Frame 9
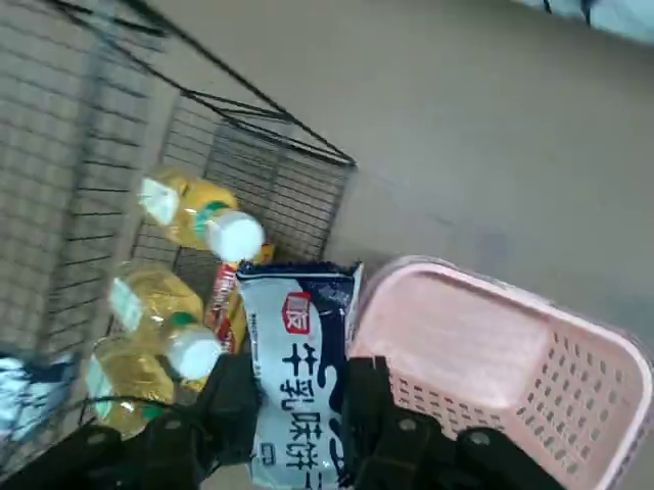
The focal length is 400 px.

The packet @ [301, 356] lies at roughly 12 cm from the camera.
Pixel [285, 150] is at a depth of 56 cm.
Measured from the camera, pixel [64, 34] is 58 cm away.
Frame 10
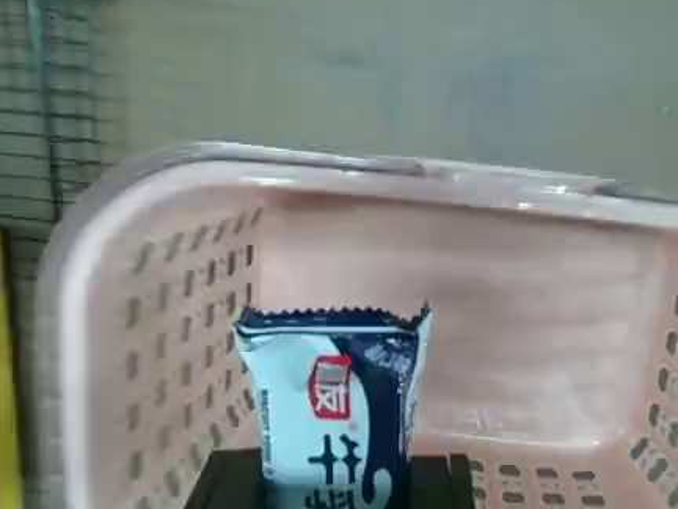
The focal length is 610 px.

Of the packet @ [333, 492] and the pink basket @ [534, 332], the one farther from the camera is the pink basket.
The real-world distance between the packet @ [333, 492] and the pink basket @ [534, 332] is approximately 26 cm.
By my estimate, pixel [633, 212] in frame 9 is 52 cm from the camera.
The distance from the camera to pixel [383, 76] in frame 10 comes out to 34 cm.
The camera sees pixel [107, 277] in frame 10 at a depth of 21 cm.
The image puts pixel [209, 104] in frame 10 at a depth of 36 cm.
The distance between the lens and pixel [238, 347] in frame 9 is 56 cm.
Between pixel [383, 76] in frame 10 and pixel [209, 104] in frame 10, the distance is 10 cm.
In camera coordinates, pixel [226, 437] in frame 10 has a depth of 33 cm.
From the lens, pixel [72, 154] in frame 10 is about 38 cm away.
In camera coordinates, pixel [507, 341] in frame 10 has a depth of 36 cm.
